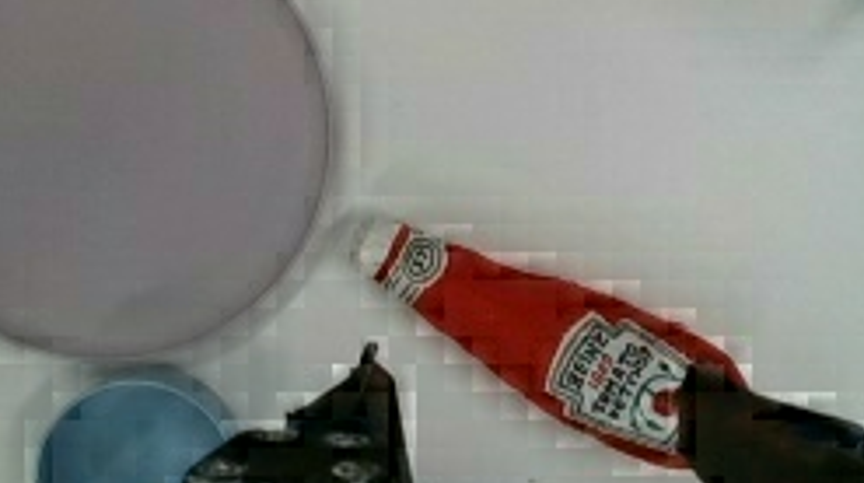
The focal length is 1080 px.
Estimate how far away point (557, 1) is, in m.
0.620
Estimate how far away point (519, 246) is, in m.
0.611
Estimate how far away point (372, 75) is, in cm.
61.2
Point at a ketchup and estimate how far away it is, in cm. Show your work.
Pixel: (599, 358)
Endpoints: (512, 387), (565, 281)
Size in pixels = √((565 - 512)² + (387 - 281)²) = 119 px
Actual size ≈ 6.4 cm
Depth = focal length × actual size / size in pixels = 1080 × 6.4 / 119 = 58.1 cm
